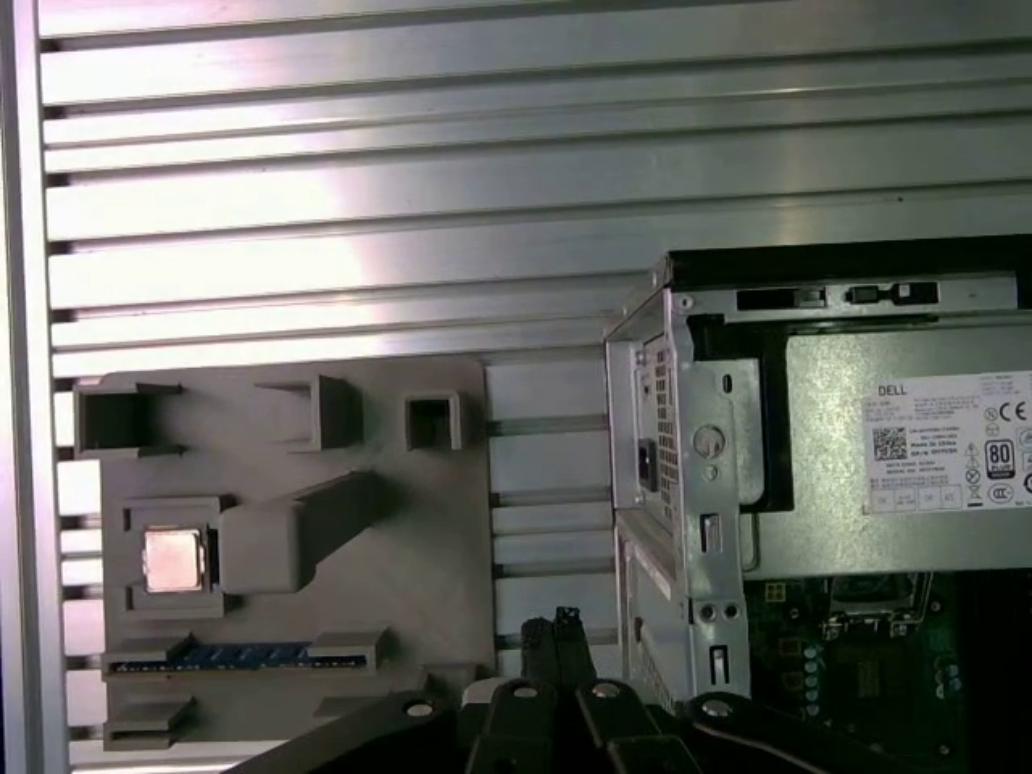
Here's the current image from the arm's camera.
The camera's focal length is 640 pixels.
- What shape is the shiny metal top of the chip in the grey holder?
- It is roughly square.
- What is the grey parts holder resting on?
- The ridged metal surface
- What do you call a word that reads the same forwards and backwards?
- A palindrome
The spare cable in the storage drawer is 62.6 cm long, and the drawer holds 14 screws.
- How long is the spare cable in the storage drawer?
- The spare cable is 62.6 cm long.
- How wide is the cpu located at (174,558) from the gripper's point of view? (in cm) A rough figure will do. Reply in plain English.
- The width across the cpu located at (174,558) works out to 3 cm.
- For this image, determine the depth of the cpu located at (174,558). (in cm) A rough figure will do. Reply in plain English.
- From the viewpoint of this photo, the cpu located at (174,558) is 34 cm away.
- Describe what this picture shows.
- A robot gripper is over a ridged metal surface, with a grey holder carrying computer parts on the left and an open Dell desktop computer on the right.
